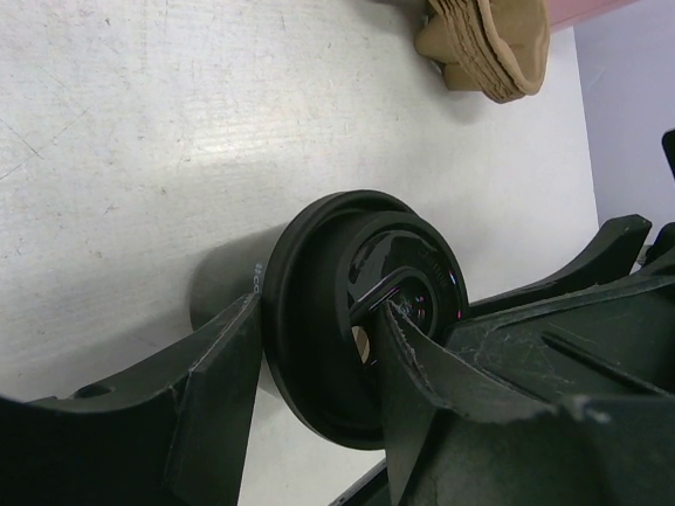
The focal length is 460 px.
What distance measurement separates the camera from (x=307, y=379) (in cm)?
14.0

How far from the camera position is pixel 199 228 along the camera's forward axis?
219 millimetres

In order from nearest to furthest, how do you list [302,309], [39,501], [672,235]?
[39,501] < [302,309] < [672,235]

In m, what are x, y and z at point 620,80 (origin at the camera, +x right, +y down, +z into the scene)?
(0.382, -0.233, 0.618)

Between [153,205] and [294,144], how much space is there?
9.0 cm

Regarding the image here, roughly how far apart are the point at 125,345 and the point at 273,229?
0.093 metres

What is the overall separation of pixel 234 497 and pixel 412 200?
257mm

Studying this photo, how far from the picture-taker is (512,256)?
1.448 ft

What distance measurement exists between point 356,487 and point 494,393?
9.71 inches

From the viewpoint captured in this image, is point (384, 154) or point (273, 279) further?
point (384, 154)

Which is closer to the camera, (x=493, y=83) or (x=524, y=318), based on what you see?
(x=524, y=318)

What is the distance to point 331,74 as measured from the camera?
0.930 feet

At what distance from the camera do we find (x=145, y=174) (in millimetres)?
202

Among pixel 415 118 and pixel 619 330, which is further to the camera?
pixel 415 118

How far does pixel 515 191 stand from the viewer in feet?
1.478

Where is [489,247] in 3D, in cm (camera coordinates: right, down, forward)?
(13.5, -0.5, 41.0)

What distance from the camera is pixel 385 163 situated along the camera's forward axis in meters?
0.316

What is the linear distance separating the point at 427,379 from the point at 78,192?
6.45 inches

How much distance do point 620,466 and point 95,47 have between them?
0.223 meters

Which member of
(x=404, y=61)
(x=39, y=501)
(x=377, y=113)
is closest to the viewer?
(x=39, y=501)

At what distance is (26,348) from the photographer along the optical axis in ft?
0.553

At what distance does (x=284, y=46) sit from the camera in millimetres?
259

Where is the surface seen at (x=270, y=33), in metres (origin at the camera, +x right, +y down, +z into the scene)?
(-0.037, -0.121, 0.252)
